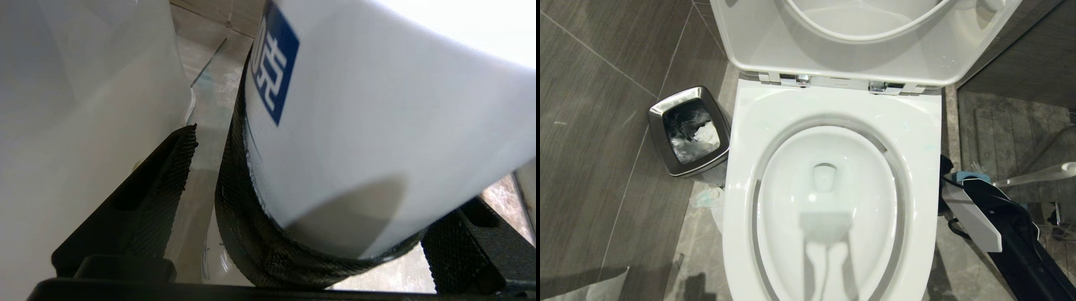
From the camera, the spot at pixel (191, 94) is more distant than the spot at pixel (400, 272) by 2.5 in.
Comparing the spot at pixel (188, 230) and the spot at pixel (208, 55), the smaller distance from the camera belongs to the spot at pixel (188, 230).
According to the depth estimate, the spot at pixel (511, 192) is 12.4 in from the camera.
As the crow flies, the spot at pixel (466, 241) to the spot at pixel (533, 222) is 13.0 in.
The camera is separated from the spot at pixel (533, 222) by 11.6 in.
